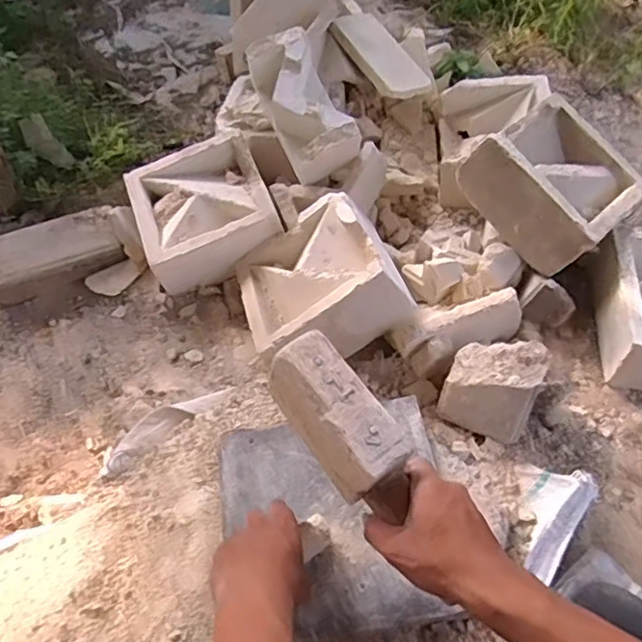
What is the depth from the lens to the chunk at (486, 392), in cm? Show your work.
Edge pixels: (536, 340), (496, 441)
Physical span across the view ≈ 13.6 cm
Apparent span = √((536 − 496)² + (441 − 340)²) = 109 px
Focal length ≈ 620 px
Distance from the camera = focal length × physical span / apparent span = 620 × 13.6 / 109 = 77.4 cm
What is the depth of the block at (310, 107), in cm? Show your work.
Edge pixels: (269, 36), (335, 172)
Physical span across the view ≈ 23.2 cm
Apparent span = √((335 − 269)² + (172 − 36)²) = 151 px
Distance from the camera = focal length × physical span / apparent span = 620 × 23.2 / 151 = 95.3 cm
